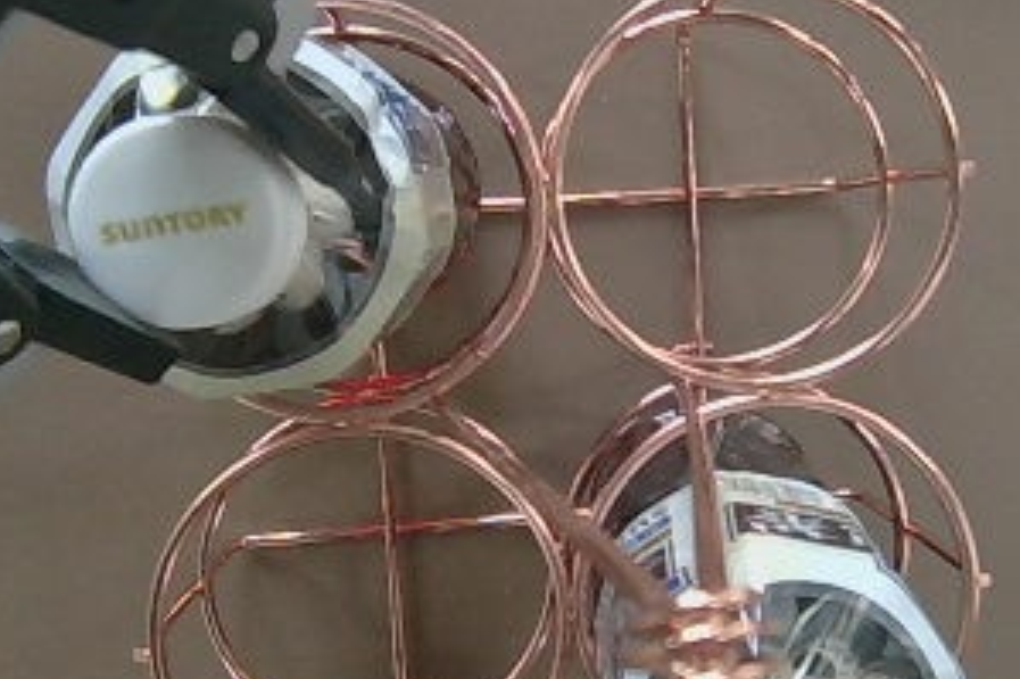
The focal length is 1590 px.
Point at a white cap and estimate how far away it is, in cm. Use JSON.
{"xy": [185, 213], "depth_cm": 23.4}
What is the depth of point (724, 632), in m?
0.24
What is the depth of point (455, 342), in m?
0.44
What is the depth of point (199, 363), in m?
0.26
